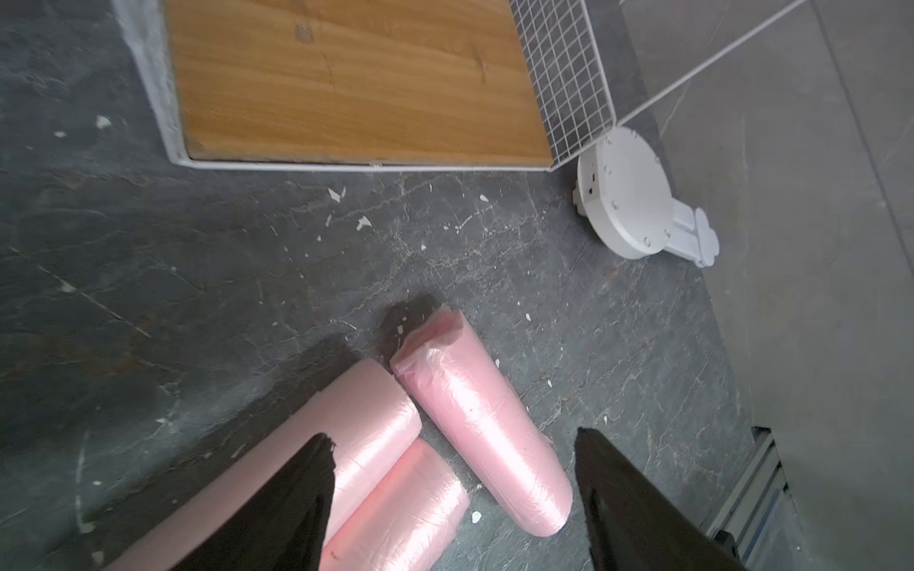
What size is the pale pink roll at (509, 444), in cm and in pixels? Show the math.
Physical span ≈ 14.1 cm
Endpoints: (417, 329), (567, 516)
Span in pixels = √((567 − 417)² + (516 − 329)²) = 240 px
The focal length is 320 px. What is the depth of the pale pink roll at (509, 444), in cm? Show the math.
Distance from the camera = focal length × physical span ÷ span in pixels = 320 × 14.1 ÷ 240 = 18.8 cm
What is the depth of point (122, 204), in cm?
15.6
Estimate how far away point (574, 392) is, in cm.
28.9
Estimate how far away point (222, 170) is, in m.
0.181
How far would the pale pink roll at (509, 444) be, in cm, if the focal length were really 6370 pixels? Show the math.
Distance from the camera = focal length × physical span ÷ span in pixels = 6370 × 14.1 ÷ 240 = 374.2 cm
